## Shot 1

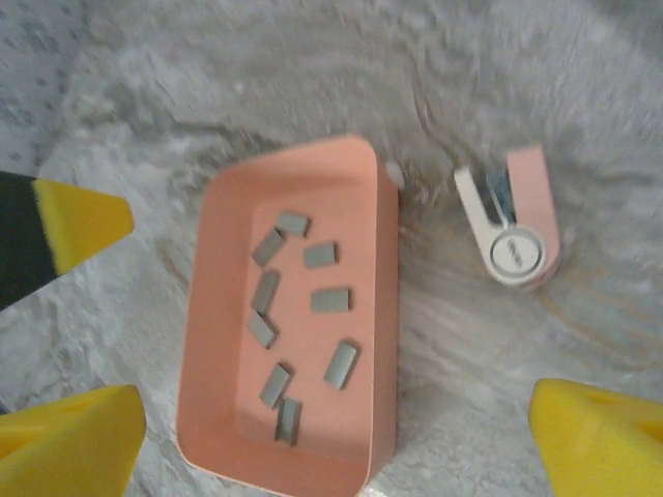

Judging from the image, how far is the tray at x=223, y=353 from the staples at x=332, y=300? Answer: Best guess: 3.4 inches.
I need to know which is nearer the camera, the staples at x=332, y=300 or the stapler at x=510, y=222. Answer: The closer one is the stapler.
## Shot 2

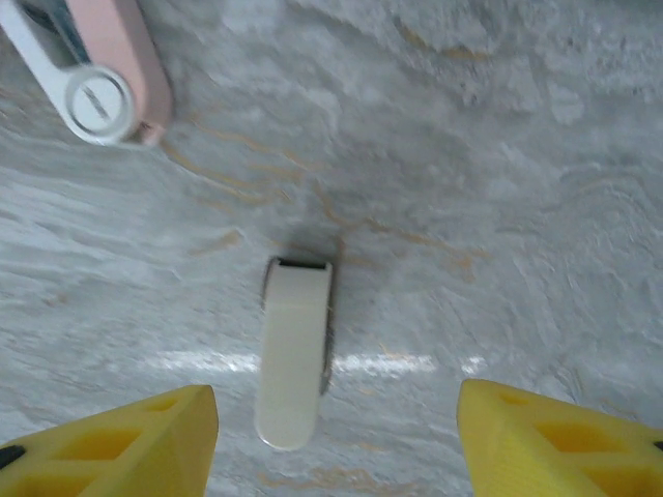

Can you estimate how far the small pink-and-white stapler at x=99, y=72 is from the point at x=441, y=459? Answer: My estimate is 8.2 inches.
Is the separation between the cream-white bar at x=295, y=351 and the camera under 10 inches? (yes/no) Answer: Yes.
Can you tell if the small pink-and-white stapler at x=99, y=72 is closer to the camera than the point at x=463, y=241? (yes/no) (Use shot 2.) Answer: Yes.
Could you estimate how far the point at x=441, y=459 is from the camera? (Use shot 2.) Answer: Around 7.2 inches.
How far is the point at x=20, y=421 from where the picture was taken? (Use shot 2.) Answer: 7.7 inches, roughly.
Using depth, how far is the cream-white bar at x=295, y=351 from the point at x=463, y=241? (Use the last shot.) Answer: It's about 3.1 inches.
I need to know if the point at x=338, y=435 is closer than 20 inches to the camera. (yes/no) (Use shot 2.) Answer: Yes.
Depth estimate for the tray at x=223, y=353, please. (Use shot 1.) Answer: The camera is 10.7 inches from the tray at x=223, y=353.
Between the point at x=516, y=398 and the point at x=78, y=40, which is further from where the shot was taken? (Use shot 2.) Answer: The point at x=78, y=40 is deeper.
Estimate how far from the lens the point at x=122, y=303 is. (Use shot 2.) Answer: Approximately 7.1 inches.
